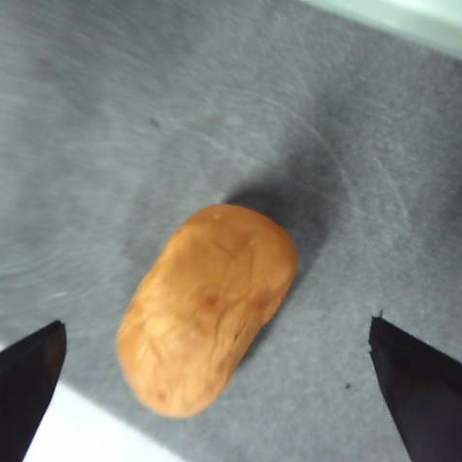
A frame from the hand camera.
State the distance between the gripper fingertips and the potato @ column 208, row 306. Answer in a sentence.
That's about 2.9 cm.

